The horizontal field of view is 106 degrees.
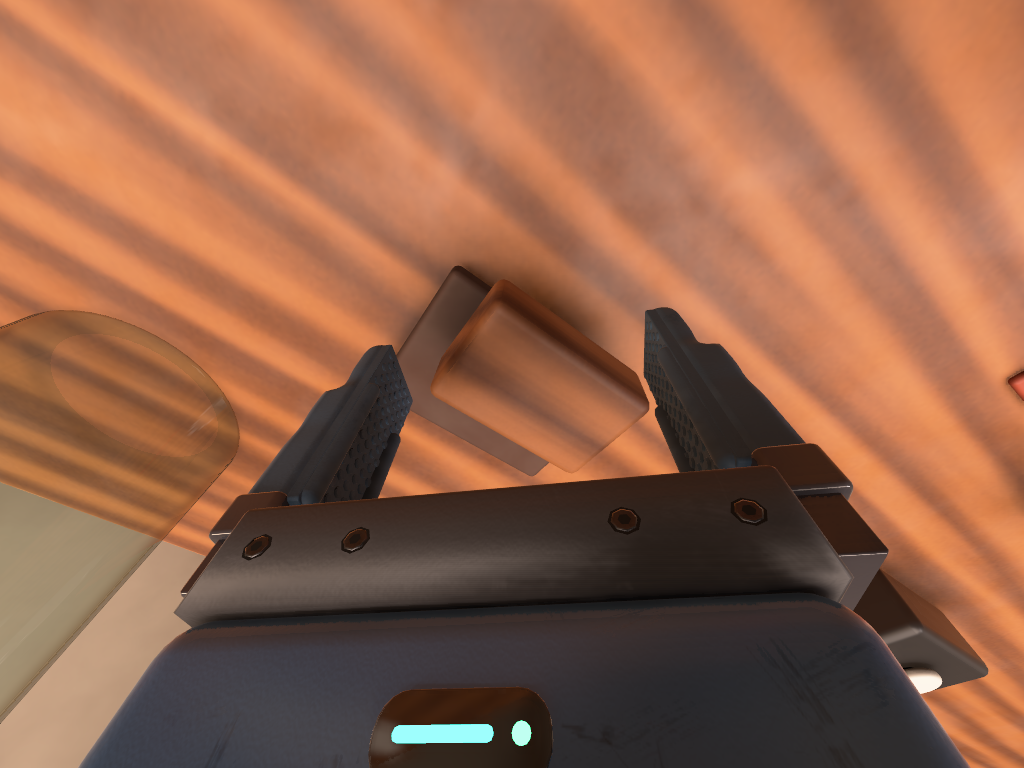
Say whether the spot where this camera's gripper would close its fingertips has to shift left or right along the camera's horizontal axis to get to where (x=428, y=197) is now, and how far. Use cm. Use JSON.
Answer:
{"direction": "left", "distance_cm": 4.6}

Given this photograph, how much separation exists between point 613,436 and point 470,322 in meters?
0.089

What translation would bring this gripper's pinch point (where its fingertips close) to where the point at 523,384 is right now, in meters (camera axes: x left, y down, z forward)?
(-0.002, 0.010, 0.026)

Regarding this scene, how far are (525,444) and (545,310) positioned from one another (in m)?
0.068

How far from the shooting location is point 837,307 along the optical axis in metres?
0.225

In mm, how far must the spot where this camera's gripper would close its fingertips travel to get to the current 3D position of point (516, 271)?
87

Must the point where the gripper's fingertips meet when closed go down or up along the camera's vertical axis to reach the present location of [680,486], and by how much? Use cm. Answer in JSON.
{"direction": "down", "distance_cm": 2.6}

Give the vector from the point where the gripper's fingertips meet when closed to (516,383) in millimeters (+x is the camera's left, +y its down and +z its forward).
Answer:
(1, 10, 25)

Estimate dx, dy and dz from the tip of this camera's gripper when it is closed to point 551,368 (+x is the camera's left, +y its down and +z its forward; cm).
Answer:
(-1.5, 0.3, 2.0)

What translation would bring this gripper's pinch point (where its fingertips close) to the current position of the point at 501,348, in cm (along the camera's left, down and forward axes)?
(0.7, -0.6, 1.6)

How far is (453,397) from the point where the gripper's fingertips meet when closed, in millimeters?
47

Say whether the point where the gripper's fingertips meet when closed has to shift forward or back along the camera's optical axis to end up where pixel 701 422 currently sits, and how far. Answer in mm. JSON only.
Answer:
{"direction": "back", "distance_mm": 64}

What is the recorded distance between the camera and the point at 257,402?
0.283m

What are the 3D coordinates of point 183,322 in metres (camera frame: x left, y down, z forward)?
(0.209, -0.039, 0.249)

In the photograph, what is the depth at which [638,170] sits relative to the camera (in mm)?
191

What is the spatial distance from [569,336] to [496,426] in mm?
56

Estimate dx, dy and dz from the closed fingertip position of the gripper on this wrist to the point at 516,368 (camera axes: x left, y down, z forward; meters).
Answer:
(0.001, 0.003, 0.021)

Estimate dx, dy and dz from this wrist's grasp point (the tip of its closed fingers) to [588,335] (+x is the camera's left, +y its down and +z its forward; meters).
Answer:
(-0.045, -0.020, 0.089)

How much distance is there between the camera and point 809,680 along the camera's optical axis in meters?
0.040

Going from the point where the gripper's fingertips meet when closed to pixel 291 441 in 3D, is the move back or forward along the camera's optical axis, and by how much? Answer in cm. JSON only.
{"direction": "back", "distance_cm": 4.6}
